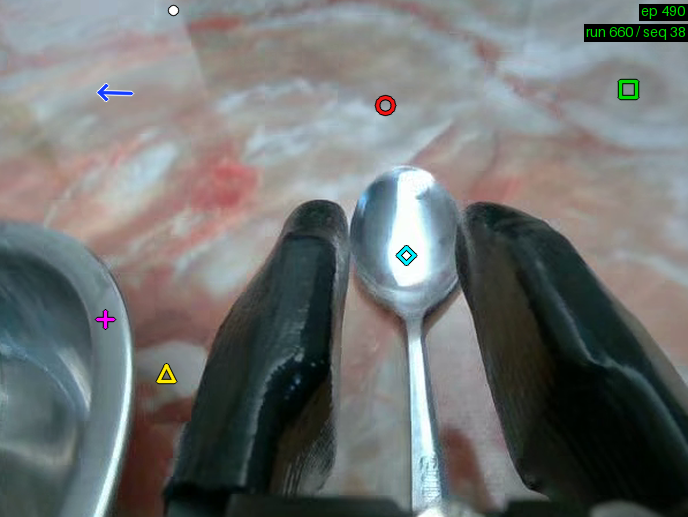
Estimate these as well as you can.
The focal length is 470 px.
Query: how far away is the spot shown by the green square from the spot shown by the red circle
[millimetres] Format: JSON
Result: {"value_mm": 119}
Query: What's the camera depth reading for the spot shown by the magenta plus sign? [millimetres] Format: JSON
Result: {"value_mm": 101}
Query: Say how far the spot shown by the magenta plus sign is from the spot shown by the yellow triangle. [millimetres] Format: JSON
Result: {"value_mm": 42}
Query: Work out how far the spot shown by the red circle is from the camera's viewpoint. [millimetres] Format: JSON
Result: {"value_mm": 242}
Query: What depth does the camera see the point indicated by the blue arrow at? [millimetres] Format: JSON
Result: {"value_mm": 303}
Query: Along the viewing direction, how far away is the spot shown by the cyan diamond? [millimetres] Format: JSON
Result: {"value_mm": 147}
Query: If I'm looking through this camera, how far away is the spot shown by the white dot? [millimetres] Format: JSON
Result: {"value_mm": 433}
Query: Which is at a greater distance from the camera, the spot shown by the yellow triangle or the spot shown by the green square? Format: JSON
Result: {"value": "spot shown by the green square"}
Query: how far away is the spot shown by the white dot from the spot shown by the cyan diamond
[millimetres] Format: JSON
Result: {"value_mm": 410}
